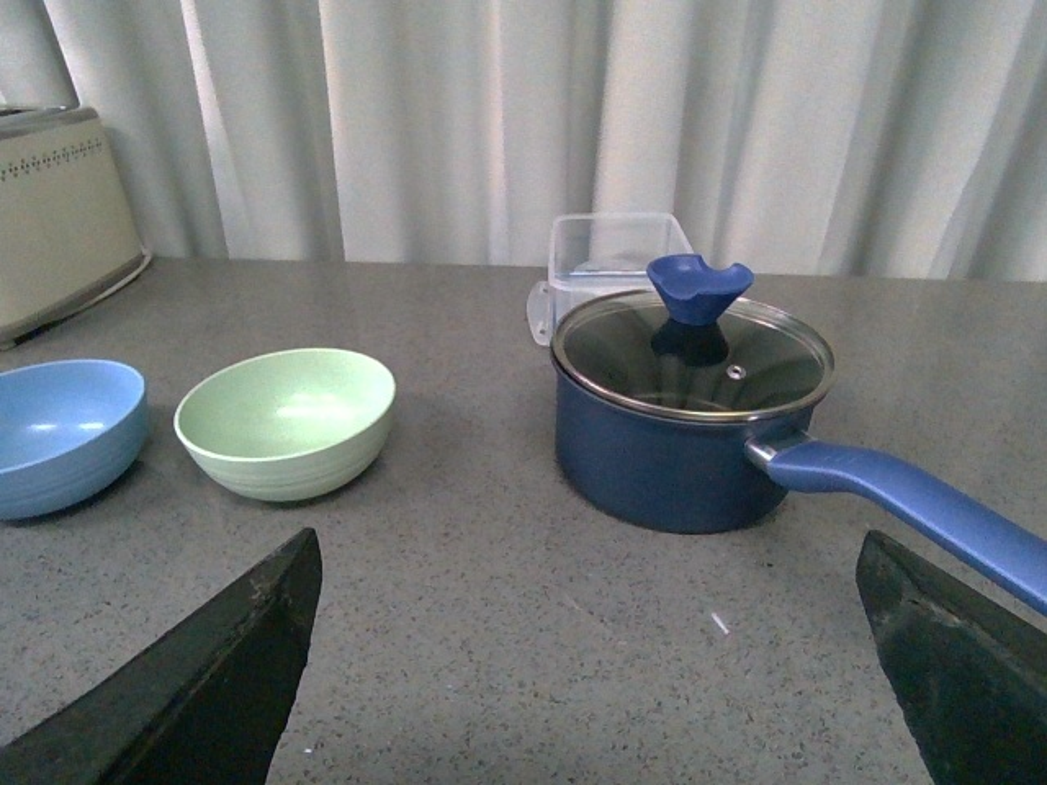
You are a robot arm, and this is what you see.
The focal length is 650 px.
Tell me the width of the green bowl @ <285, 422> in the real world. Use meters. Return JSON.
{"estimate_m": 0.126}
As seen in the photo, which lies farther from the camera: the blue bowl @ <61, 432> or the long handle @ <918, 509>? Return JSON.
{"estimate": "blue bowl"}
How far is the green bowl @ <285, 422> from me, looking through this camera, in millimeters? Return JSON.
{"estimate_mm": 460}
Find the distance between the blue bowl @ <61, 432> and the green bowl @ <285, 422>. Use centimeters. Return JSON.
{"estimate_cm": 15.4}
